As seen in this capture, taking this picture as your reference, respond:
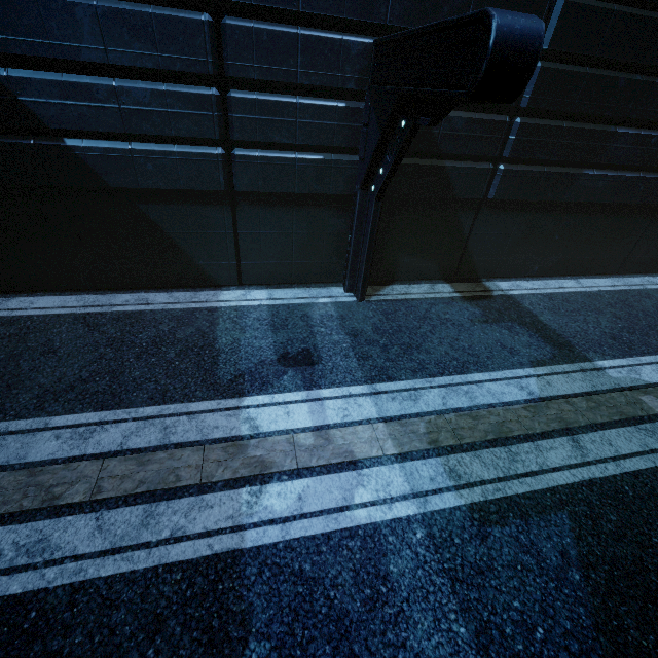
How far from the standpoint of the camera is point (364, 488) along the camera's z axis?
4.34m

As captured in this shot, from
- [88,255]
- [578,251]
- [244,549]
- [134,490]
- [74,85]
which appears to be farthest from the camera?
[578,251]

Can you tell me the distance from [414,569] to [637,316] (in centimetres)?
939

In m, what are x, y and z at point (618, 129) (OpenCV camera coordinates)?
(6.78, -4.68, 7.71)

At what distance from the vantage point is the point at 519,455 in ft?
16.3

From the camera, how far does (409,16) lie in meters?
5.67

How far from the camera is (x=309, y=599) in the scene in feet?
11.0

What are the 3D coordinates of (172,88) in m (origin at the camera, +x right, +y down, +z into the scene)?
(-2.66, -4.08, 5.59)

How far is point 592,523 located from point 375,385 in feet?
11.1

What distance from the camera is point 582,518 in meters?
4.26

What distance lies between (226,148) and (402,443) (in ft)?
21.1

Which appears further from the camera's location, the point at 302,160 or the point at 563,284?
the point at 563,284

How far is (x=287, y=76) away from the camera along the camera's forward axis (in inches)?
228

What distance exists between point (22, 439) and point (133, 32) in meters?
6.23

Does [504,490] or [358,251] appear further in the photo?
[358,251]

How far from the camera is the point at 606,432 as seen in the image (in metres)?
5.50

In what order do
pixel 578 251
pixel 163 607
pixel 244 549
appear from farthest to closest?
pixel 578 251
pixel 244 549
pixel 163 607

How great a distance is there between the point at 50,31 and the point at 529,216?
34.1ft

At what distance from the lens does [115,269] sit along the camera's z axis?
7.36 metres

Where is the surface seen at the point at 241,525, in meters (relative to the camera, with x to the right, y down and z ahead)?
(-1.03, 2.31, 3.86)

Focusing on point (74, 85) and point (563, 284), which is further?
point (563, 284)

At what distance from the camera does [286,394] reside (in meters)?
5.54

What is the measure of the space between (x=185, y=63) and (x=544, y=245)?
9710 millimetres
